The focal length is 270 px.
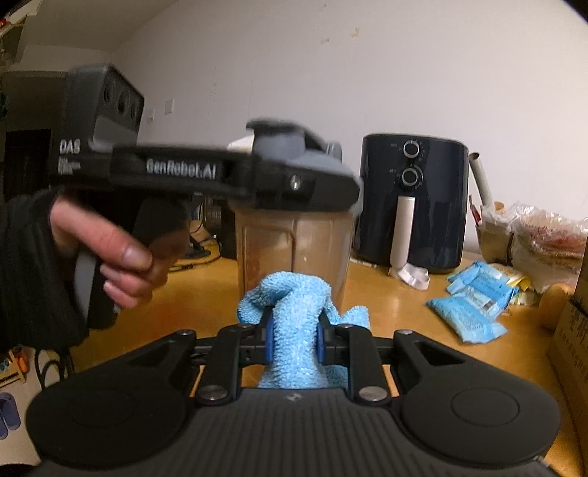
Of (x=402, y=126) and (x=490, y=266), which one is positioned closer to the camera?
(x=490, y=266)

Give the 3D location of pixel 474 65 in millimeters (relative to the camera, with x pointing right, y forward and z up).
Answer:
(678, 667, 679)

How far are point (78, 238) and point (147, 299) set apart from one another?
72mm

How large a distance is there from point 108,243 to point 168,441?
143mm

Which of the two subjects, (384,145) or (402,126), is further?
(402,126)

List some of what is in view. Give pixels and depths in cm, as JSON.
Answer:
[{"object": "black air fryer", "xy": [412, 202], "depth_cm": 46.9}, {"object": "blue cloth", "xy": [294, 322], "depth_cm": 10.8}, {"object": "wooden bench", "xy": [385, 293], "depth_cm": 43.7}, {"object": "container", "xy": [294, 250], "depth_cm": 16.2}]

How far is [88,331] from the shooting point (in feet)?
0.528

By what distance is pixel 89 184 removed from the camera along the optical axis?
122 mm

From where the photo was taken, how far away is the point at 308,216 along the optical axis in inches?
6.17

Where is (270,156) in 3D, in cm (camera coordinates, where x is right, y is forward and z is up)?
(-1.3, 15.5, 5.4)

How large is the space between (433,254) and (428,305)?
0.585 feet

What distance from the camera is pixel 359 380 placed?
0.199 ft

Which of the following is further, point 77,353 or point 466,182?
point 466,182

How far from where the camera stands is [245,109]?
1.195 meters

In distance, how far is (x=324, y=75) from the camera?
97.4cm

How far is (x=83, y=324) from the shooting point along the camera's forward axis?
15.7 cm

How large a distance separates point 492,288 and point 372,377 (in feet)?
1.414

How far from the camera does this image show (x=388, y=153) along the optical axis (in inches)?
20.68
